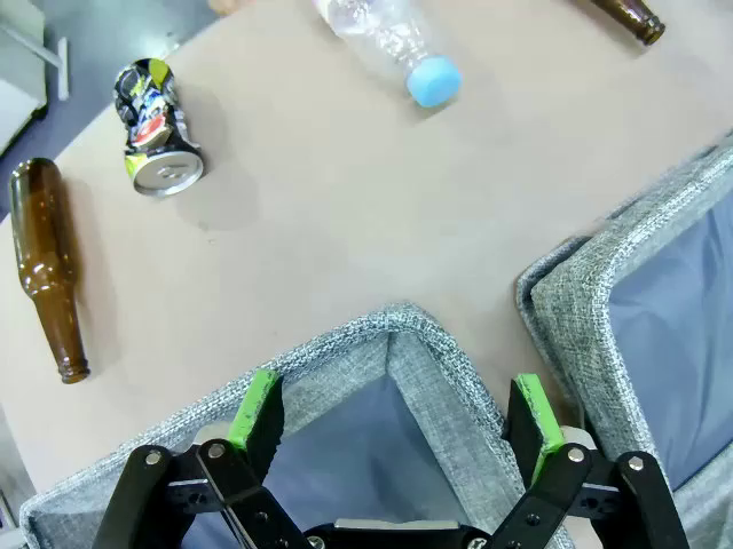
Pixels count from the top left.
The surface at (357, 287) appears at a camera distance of 0.253 meters.
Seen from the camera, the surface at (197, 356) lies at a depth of 0.265 meters.
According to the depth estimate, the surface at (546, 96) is 0.245 meters from the camera.
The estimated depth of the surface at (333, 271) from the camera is 0.256 meters.
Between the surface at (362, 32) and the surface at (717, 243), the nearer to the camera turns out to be the surface at (717, 243).
